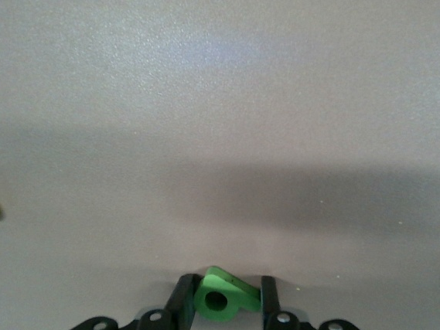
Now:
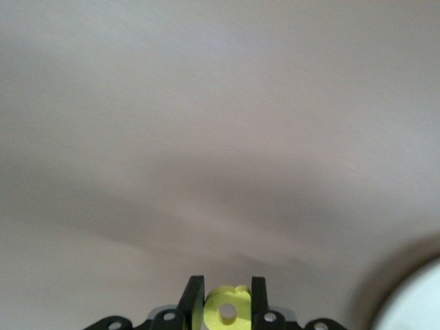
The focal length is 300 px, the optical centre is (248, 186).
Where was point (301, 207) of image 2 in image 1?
[392, 103]
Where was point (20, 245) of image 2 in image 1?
[6, 262]
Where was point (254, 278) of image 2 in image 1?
on the gripper
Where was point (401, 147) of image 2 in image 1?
out of view
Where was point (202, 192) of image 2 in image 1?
[227, 120]
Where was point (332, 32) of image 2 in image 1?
out of view
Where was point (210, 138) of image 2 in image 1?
[216, 28]
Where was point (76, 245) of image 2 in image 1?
[75, 246]
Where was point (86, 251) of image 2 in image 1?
[89, 252]
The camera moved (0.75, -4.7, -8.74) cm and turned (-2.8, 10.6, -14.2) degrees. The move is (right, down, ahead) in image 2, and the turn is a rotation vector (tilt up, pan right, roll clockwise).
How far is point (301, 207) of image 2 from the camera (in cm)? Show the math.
Match in image 1: (392, 103)
Lens distortion: small
Corrected for the turn = (392, 103) rotated by (2.8, -10.6, 14.2) degrees = (347, 123)
Parallax in y = 123 - 207 = -84 px
Pixels from centre = 123 - 186 = -63 px
Depth = (focal length * move down - pixels from centre * move ahead) / parallax = (300 * (-4.7) - (-63) * (-8.74)) / (-84) = (-1410 - 550.62) / (-84) = -1960.62 / (-84) = 23.3 cm
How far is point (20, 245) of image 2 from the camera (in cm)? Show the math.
Match in image 1: (6, 262)
Lens distortion: small
Corrected for the turn = (6, 262) rotated by (2.8, -10.6, 14.2) degrees = (-113, 179)
Parallax in x = -113 - 20 = -133 px
Pixels from centre = -113 - 248 = -361 px
Depth = (focal length * move right - pixels from centre * move ahead) / parallax = (300 * 0.75 - (-361) * (-8.74)) / (-133) = (225 - 3155.14) / (-133) = -2930.14 / (-133) = 22.0 cm
